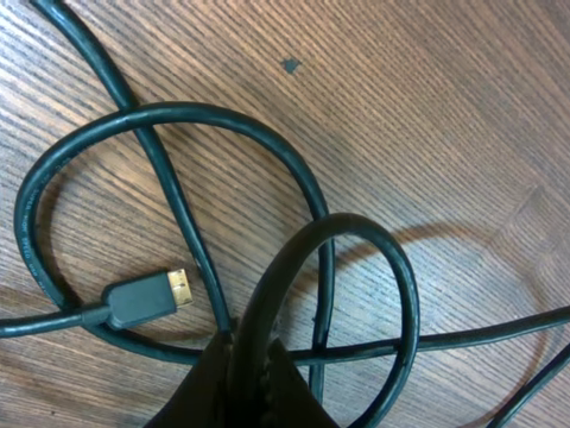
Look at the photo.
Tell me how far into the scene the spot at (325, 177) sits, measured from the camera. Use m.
Roughly 0.141m.
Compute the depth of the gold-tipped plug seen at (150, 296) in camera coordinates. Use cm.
Looks like 12.1cm.
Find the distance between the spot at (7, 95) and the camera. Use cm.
The depth is 9.8cm.
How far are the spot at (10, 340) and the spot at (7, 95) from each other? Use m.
I get 0.078m.
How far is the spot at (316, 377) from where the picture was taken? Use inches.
About 6.4in.
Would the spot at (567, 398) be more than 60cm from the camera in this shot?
no
